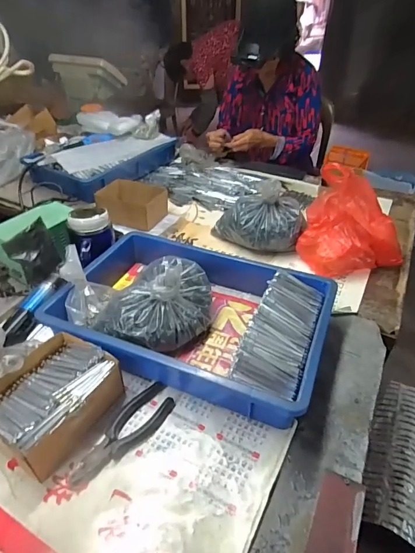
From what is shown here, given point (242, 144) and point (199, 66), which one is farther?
point (199, 66)

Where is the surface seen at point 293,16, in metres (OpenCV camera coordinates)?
(0.246, -0.747, 1.055)

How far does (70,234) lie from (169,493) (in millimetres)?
508

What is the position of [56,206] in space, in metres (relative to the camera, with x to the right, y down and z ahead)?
(-0.326, -0.152, 0.799)

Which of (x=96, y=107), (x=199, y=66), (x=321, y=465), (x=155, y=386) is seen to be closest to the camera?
(x=321, y=465)

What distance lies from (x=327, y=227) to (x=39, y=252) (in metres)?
0.579

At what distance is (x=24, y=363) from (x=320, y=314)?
45.3cm

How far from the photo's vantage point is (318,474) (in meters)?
0.463

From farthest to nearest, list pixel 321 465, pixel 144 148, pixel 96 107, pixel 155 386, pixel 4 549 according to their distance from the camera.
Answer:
pixel 96 107 > pixel 144 148 > pixel 155 386 > pixel 321 465 > pixel 4 549

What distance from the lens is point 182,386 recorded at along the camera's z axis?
558mm

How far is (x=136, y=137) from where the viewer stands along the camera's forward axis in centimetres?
113.4

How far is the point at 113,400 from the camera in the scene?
0.534 meters

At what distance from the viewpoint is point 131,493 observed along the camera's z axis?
0.447m

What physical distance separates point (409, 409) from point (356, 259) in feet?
2.055

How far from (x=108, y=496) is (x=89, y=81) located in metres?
1.332

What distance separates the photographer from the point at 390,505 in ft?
2.954

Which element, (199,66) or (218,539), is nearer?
(218,539)

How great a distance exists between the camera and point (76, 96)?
1.363 m

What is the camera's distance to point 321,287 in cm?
64.8

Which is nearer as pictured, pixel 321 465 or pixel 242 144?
pixel 321 465

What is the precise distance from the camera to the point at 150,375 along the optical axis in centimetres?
56.7

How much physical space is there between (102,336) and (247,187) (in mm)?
665

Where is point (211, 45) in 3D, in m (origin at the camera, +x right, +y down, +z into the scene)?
(0.020, -1.198, 1.910)
